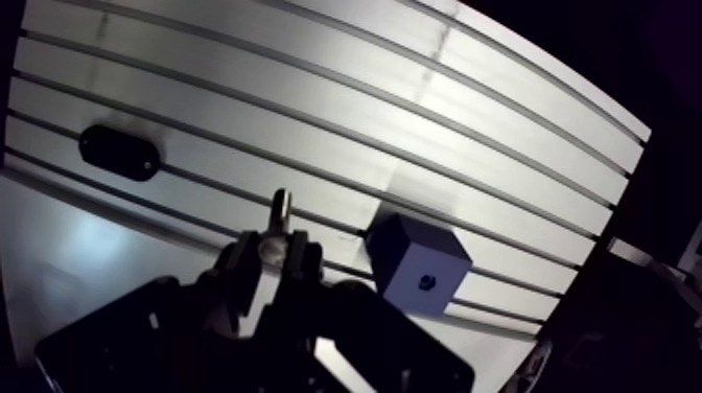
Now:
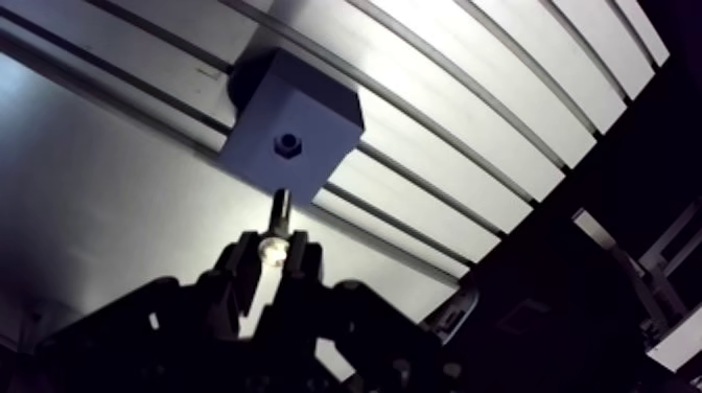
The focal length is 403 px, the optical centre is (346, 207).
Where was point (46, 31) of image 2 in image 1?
[199, 219]
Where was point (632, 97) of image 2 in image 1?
[630, 172]
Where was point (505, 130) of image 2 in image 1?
[549, 227]
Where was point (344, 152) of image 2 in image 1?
[461, 277]
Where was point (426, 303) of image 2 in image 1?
[515, 358]
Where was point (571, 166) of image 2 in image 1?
[599, 234]
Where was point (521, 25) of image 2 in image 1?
[548, 155]
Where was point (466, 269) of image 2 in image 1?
[539, 326]
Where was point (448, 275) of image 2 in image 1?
[527, 334]
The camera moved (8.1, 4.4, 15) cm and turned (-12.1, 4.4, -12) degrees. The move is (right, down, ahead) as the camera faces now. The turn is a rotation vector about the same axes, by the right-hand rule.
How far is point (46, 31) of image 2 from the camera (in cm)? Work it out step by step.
In image 1: (199, 219)
Lens distortion: too large to triangulate
Depth by eye ≈ 25.9 cm
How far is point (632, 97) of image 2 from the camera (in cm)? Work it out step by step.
In image 1: (630, 172)
Lens distortion: too large to triangulate
Depth by eye ≈ 31.4 cm
